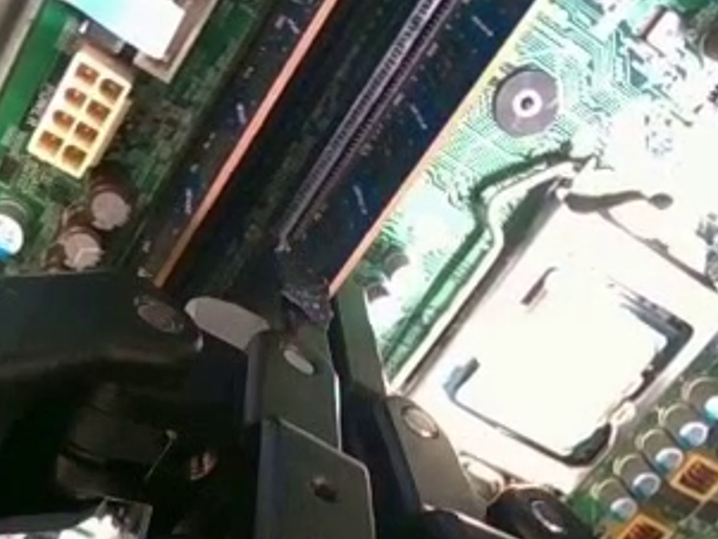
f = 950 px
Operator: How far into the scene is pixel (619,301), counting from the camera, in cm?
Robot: 19.0
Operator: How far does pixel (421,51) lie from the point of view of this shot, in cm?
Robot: 15.9
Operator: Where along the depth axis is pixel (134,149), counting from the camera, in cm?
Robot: 16.0
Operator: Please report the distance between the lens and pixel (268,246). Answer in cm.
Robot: 16.4
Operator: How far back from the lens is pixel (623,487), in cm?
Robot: 20.8
